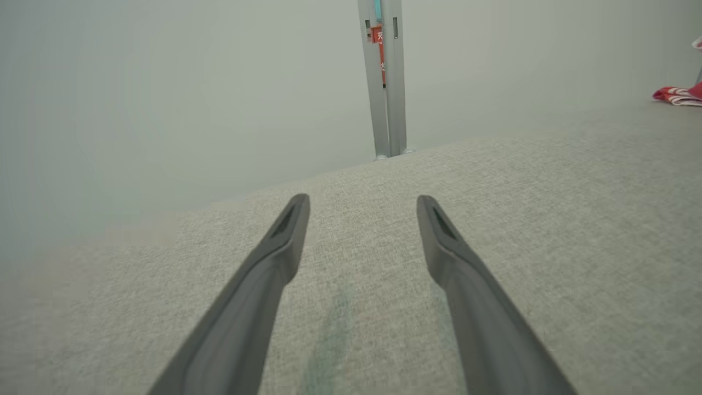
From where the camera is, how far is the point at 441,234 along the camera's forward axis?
0.275 feet

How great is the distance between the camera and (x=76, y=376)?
11.2cm

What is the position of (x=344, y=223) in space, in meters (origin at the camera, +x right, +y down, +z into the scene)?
(-0.004, 0.024, 0.179)

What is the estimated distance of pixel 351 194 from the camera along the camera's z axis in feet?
0.71

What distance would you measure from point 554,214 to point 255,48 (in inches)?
19.10

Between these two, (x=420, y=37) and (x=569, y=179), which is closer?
(x=569, y=179)

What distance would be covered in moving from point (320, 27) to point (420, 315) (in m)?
0.49

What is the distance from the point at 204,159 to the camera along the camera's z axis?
20.53 inches

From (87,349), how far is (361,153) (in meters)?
0.52

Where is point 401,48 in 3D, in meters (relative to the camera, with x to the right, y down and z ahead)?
(0.097, -0.266, 0.513)

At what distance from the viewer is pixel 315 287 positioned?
13.5 cm

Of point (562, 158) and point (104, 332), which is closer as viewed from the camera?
point (104, 332)

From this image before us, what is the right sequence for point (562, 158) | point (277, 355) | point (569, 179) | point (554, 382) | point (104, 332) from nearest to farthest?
point (554, 382) < point (277, 355) < point (104, 332) < point (569, 179) < point (562, 158)

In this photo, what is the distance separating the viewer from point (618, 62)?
25.51 inches

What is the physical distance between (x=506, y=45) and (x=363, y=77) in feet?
1.04

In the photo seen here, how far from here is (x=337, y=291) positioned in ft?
0.43

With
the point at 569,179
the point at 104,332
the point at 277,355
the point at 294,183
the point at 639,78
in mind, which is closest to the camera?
the point at 277,355

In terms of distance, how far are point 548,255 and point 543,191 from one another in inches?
2.45

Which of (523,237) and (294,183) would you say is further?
(294,183)

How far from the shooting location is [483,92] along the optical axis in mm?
596

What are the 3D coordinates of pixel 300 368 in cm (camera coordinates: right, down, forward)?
(-1.9, 7.0, 10.2)

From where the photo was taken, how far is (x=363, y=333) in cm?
11.0

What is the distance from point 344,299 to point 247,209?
135mm
